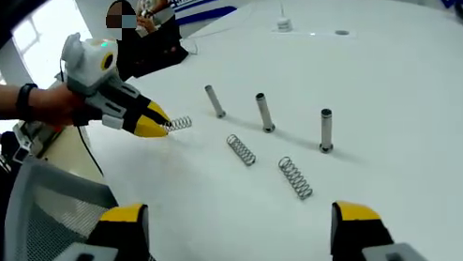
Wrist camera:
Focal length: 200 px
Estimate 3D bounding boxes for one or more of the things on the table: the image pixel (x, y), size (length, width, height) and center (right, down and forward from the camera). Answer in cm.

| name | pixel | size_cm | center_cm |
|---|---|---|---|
| metal rod | [325, 145] | [1.4, 1.0, 5.7] | [10.2, 0.5, 19.6] |
| metal rod | [268, 126] | [1.4, 1.2, 5.7] | [4.4, -2.1, 25.1] |

